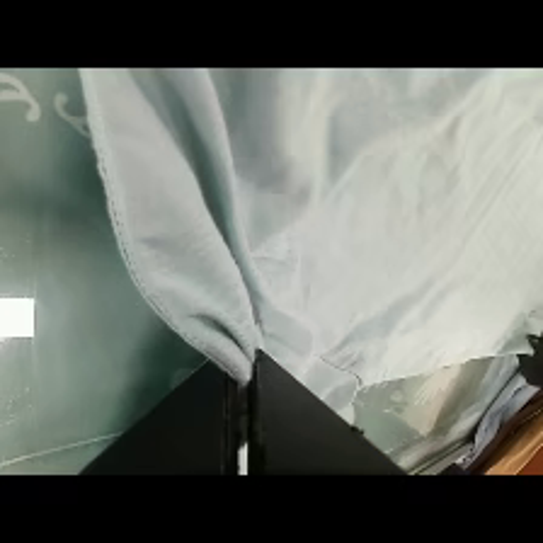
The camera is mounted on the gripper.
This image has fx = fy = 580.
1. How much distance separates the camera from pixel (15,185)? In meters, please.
0.139 meters
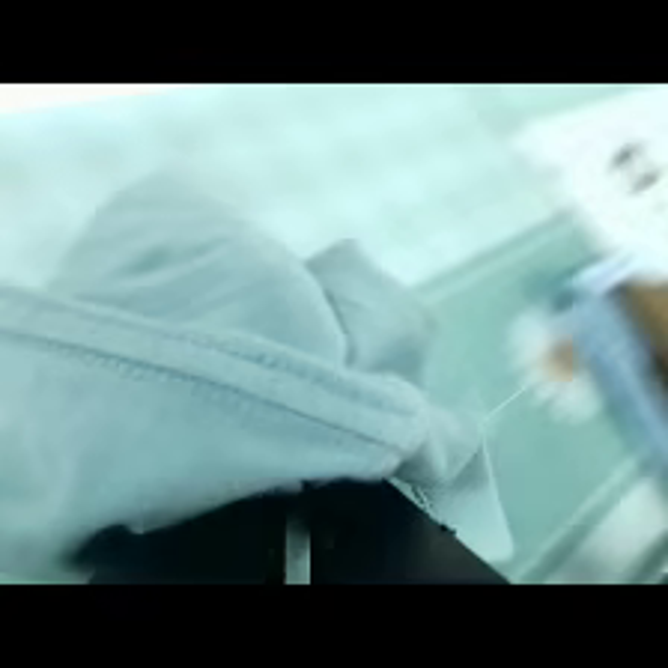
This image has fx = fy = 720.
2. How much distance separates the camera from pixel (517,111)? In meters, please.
0.693 meters
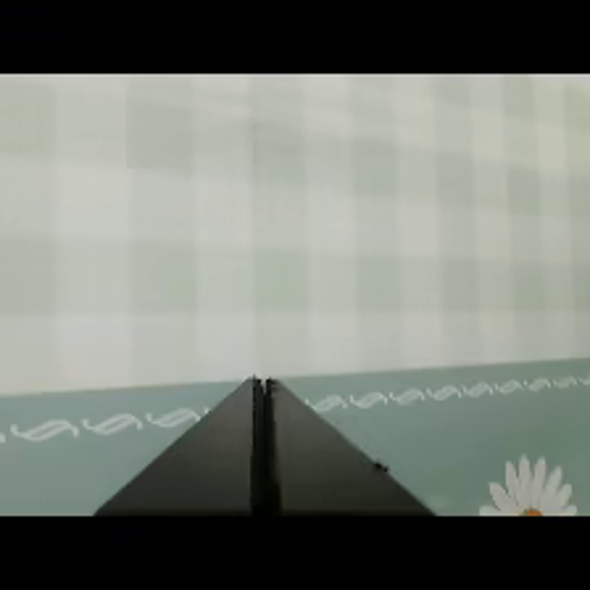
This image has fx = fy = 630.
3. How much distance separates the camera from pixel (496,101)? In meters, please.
0.490 meters
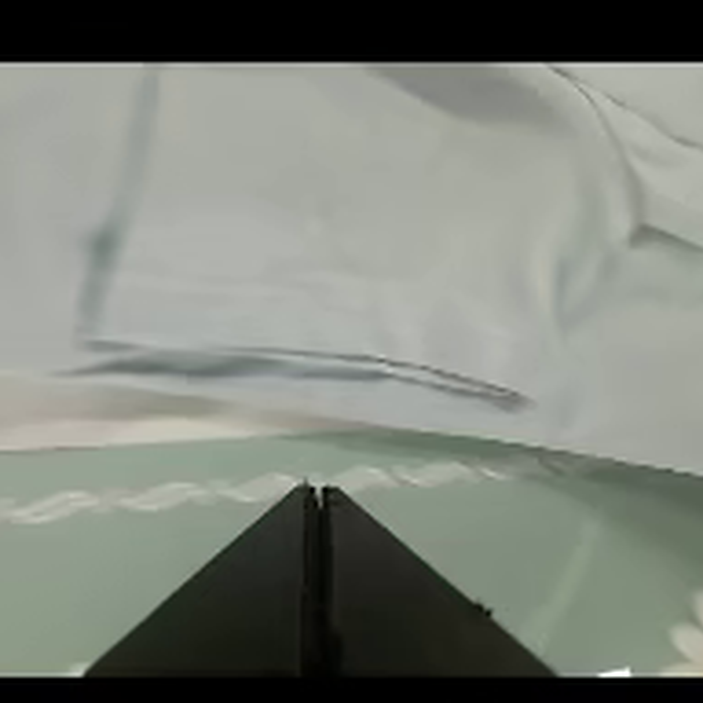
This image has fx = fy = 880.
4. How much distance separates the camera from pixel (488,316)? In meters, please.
0.329 meters
